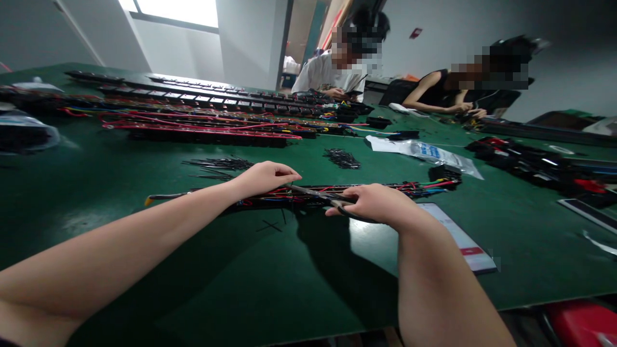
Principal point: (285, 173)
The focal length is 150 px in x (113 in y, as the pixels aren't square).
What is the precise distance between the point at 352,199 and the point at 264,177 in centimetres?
16.2

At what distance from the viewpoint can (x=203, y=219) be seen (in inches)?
8.21

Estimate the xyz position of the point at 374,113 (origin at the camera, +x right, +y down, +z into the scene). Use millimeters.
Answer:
(534, -477, 932)

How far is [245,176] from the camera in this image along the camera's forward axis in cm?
24.4

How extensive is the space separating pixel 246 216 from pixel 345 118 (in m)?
0.74

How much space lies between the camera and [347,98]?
96.5 centimetres

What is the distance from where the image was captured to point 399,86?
143.1cm

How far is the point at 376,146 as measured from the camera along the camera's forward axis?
0.58m

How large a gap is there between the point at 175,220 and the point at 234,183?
91mm

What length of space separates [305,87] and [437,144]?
921 millimetres

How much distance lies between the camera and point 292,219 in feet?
0.94

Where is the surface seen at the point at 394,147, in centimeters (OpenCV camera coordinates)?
(41.0, -13.0, 58.6)

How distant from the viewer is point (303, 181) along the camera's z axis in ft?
1.19

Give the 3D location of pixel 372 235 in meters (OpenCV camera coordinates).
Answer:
(0.160, 0.155, 0.288)

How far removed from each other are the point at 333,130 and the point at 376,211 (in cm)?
50.3

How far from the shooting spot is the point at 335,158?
0.48m

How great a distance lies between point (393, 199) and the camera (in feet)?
0.69

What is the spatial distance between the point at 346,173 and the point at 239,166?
284 millimetres
